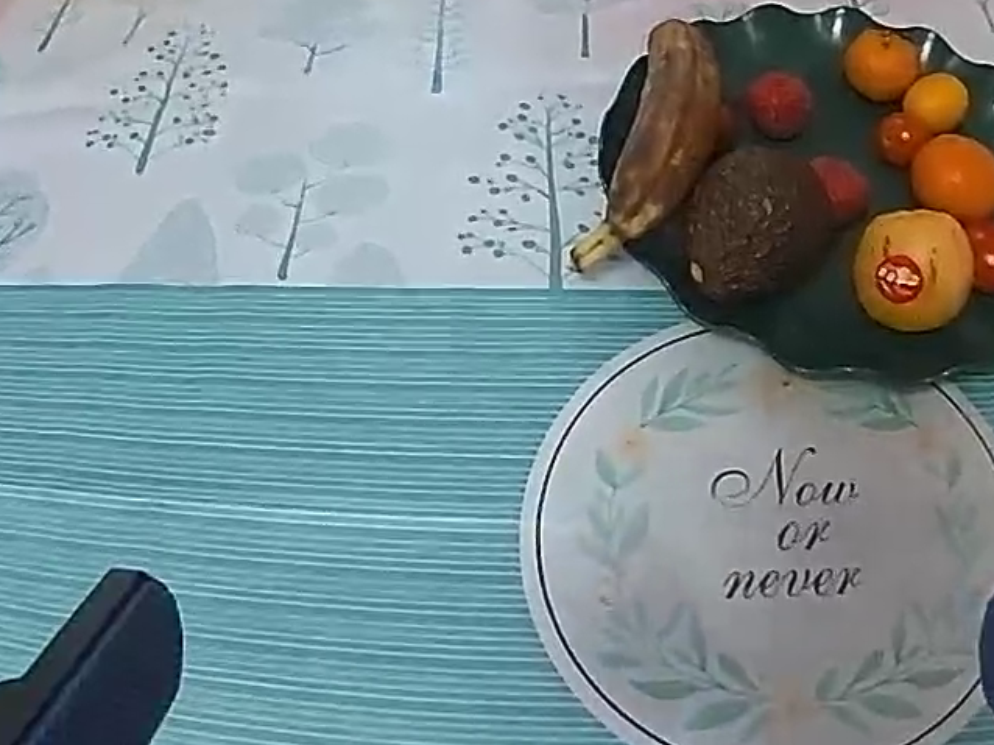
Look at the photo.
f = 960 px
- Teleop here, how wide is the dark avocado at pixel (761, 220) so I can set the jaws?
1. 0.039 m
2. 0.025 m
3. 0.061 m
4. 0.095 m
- 3
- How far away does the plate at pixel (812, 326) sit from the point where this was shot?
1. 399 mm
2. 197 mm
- 1
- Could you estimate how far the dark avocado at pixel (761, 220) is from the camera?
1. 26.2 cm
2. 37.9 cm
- 2
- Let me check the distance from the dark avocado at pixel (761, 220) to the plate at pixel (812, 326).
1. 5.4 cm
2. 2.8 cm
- 1
